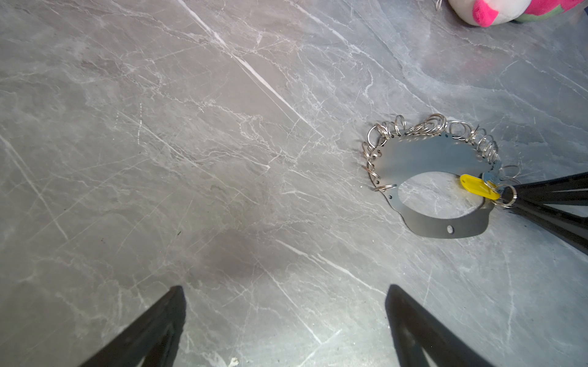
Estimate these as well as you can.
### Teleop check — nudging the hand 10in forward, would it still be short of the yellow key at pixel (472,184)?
No.

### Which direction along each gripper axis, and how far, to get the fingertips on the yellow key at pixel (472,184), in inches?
8.7 to the right, 1.0 down, 5.8 forward

